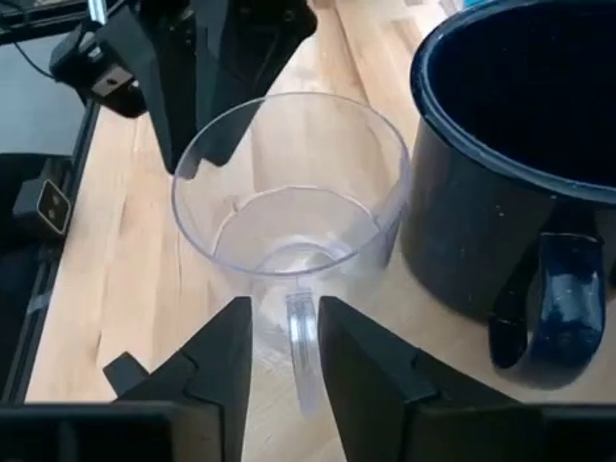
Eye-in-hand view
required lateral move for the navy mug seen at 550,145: right
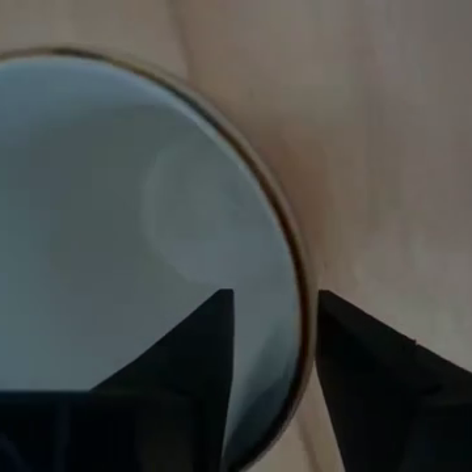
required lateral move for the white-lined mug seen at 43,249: left
